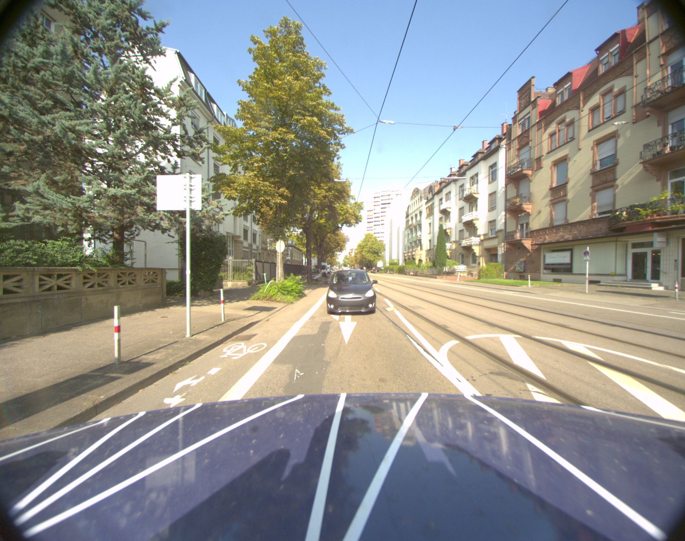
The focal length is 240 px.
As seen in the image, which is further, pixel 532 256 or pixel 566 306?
pixel 532 256

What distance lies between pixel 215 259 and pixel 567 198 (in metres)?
27.2

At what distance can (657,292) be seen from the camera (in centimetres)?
1375

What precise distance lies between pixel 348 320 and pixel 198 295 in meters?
8.01

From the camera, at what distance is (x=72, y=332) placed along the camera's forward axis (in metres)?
5.73

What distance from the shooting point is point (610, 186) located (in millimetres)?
17146

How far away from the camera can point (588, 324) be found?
6.90 m

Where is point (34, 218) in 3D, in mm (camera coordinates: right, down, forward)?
(-7765, -1365, 6038)

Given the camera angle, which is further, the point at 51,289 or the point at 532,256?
the point at 532,256

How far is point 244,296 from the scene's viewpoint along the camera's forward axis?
13155 mm

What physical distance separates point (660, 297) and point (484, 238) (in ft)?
66.7

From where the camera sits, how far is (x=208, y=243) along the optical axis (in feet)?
31.0

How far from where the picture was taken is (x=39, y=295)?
5211mm

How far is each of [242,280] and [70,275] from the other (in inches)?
555

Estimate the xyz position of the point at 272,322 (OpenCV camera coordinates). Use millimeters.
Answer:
(-2297, 1603, 7767)

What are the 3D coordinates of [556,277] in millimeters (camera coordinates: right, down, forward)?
(18832, 360, 21282)

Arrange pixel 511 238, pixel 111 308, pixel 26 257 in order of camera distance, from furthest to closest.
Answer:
pixel 511 238 → pixel 111 308 → pixel 26 257

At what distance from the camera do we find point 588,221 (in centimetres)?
1860

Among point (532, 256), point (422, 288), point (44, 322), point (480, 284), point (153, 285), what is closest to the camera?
point (44, 322)

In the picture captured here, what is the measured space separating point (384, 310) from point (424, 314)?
5.18ft

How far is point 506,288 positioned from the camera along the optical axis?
60.1 feet

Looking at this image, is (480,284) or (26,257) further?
(480,284)

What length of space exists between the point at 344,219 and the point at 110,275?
24932 millimetres
